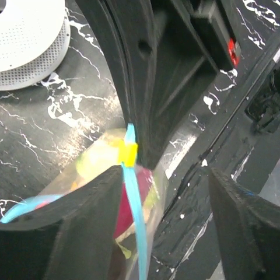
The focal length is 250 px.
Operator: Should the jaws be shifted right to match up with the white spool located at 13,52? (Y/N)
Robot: N.
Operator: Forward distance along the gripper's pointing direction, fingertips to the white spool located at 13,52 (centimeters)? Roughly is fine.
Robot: 21
